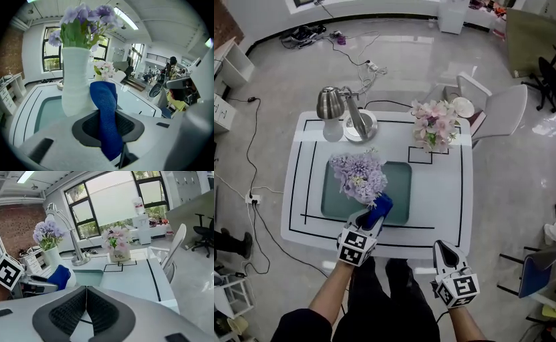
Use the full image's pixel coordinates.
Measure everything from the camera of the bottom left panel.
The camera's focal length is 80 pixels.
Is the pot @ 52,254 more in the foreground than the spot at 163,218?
Yes
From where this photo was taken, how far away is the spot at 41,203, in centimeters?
I'd estimate 247.5 cm.
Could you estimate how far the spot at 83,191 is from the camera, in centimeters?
Around 246.6 cm.
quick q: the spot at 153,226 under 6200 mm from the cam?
Yes
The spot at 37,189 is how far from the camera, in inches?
Roughly 72.3 in from the viewpoint.
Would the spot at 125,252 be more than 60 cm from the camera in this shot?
No
